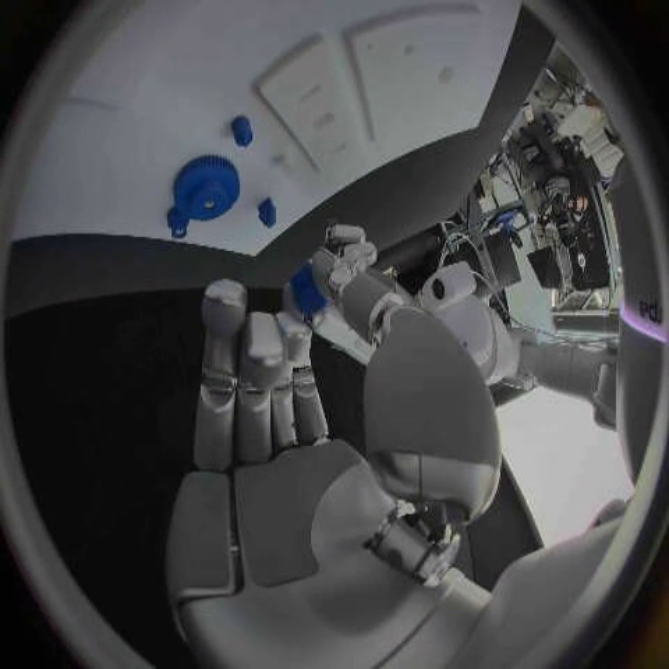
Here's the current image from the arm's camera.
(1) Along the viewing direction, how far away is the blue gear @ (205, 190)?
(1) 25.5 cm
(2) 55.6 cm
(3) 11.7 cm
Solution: 3
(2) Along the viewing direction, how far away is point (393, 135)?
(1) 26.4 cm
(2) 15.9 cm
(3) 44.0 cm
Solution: 2
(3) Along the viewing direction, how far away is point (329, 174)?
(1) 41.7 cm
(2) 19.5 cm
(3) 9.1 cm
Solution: 2
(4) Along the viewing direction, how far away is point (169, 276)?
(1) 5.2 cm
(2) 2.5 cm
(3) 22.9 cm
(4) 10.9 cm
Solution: 3
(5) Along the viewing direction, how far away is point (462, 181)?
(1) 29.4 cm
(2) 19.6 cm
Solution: 1
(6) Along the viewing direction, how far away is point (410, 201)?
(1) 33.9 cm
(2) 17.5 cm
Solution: 1
